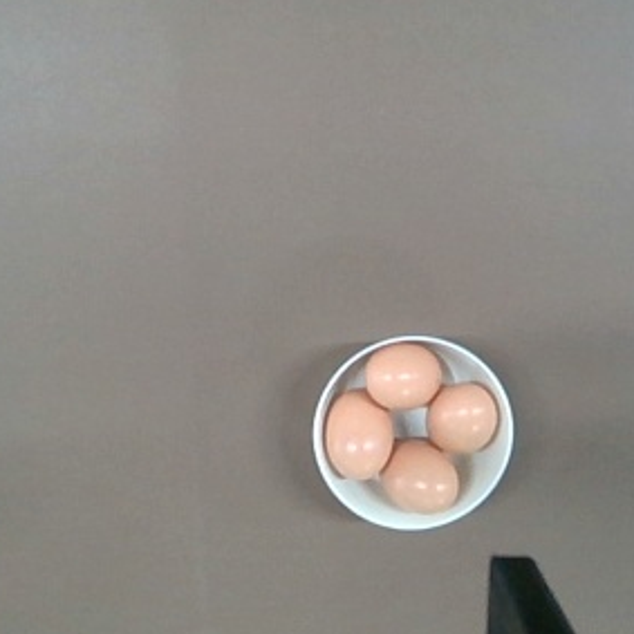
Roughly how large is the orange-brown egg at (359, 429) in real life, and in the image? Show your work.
True span ≈ 5.1 cm
Edges: (359, 390), (359, 478)
Span in the image = 478 − 390 = 88 px
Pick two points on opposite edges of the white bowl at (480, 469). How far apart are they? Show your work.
True span ≈ 12.2 cm
Edges: (312, 433), (511, 433)
Span in the image = 511 − 312 = 199 px
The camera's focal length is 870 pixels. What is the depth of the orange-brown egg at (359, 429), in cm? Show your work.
Depth = focal length × true span ÷ span in the image = 870 × 5.1 ÷ 88 = 50.4 cm
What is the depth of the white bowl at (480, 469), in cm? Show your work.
Depth = focal length × true span ÷ span in the image = 870 × 12.2 ÷ 199 = 53.3 cm
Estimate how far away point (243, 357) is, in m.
0.557
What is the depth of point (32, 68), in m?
0.537
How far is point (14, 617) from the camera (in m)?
0.577
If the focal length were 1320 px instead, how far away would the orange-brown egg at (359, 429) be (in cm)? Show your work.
Depth = focal length × true span ÷ span in the image = 1320 × 5.1 ÷ 88 = 76.5 cm
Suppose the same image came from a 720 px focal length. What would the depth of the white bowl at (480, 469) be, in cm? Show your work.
Depth = focal length × true span ÷ span in the image = 720 × 12.2 ÷ 199 = 44.1 cm
